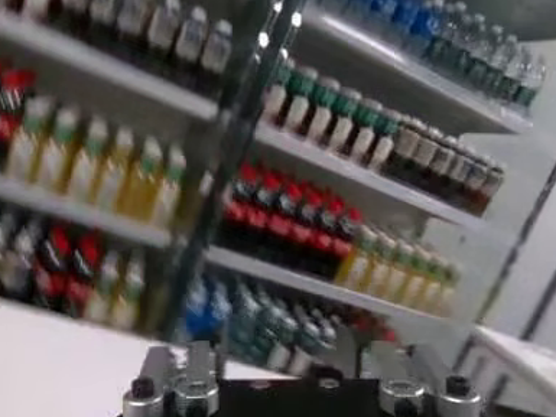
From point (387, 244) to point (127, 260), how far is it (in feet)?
2.593

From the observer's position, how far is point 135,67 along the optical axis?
3.843ft

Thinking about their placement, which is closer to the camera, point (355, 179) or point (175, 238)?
point (175, 238)

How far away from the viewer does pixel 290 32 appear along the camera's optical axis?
112.7 centimetres

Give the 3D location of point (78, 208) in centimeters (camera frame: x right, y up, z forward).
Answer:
(-49.4, 0.0, 115.5)

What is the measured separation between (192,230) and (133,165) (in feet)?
0.796

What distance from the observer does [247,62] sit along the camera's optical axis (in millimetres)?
1152

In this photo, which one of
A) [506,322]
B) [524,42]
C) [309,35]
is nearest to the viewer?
[309,35]

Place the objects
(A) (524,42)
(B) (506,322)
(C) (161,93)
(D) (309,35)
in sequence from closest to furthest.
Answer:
1. (C) (161,93)
2. (D) (309,35)
3. (A) (524,42)
4. (B) (506,322)

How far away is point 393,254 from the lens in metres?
1.526

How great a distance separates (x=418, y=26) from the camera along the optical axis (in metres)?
1.389

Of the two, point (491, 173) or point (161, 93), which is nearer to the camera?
point (161, 93)

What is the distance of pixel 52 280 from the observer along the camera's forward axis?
1.184 m

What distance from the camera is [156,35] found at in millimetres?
1173

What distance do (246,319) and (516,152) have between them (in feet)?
3.497

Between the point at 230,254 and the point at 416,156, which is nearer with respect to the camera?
the point at 230,254

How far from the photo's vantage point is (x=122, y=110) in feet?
4.715

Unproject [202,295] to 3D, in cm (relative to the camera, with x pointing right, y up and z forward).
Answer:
(-21.9, -25.0, 136.8)

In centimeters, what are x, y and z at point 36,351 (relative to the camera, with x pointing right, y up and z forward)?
(-23.7, -14.0, 45.2)

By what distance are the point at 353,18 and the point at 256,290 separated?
859 mm

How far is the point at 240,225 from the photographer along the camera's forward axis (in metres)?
1.333

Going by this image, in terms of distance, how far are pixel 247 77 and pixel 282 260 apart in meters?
0.541

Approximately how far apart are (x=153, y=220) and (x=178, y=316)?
264mm
